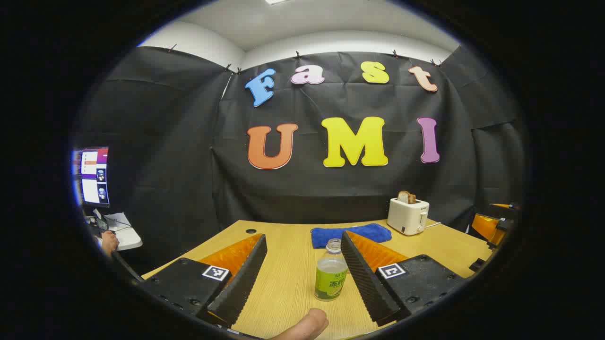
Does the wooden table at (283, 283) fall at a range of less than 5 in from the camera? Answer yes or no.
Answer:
No
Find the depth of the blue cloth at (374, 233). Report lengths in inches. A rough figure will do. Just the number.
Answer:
21
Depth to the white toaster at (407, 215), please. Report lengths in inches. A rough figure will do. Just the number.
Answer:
19
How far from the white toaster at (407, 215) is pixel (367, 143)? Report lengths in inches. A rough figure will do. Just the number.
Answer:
17
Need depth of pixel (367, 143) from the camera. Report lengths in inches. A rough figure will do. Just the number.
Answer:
27
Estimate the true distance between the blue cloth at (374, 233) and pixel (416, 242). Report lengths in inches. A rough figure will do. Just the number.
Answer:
8
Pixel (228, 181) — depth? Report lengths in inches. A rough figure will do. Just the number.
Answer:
32
